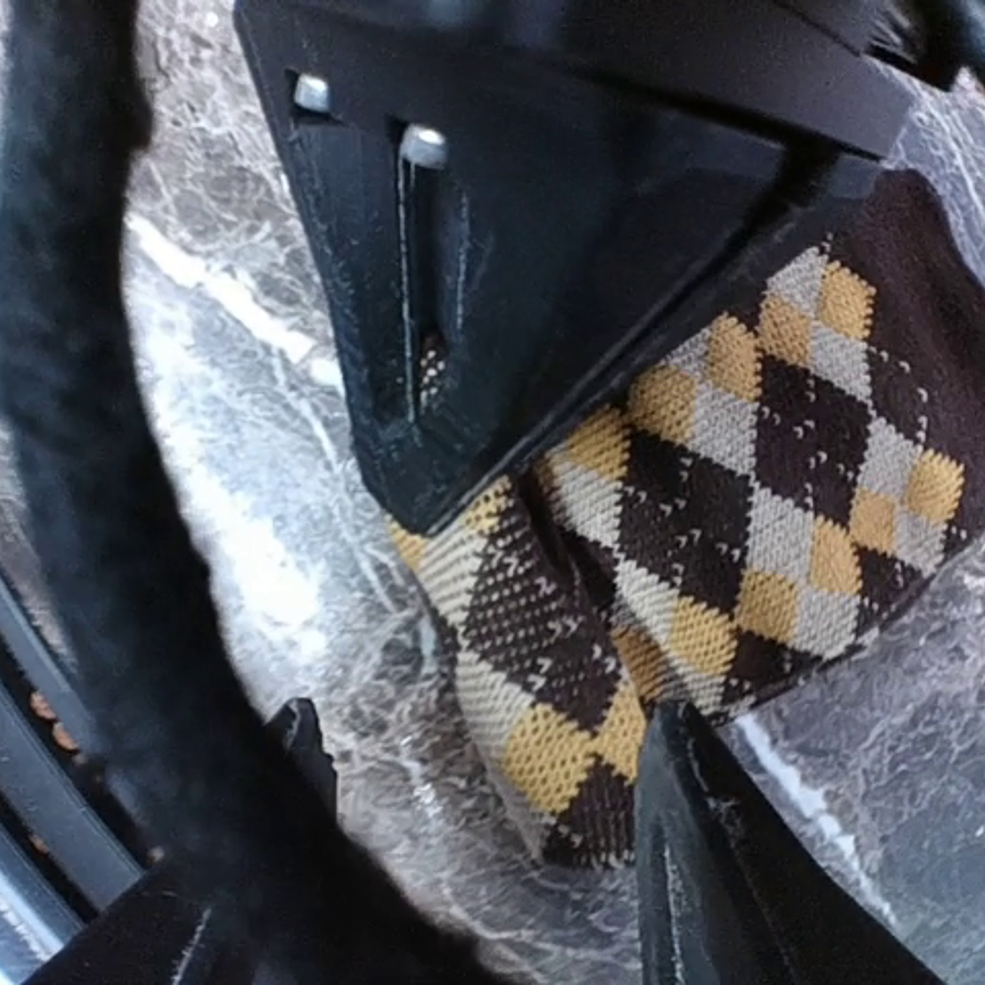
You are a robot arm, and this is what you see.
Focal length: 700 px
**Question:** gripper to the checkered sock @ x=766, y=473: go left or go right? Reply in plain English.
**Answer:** In this image, the checkered sock @ x=766, y=473 sits on the gripper's right.

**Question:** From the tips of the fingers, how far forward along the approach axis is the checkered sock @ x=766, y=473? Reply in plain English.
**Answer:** Looking down the gripper's axis, the fingertips are behind the checkered sock @ x=766, y=473 by 4.5 cm.

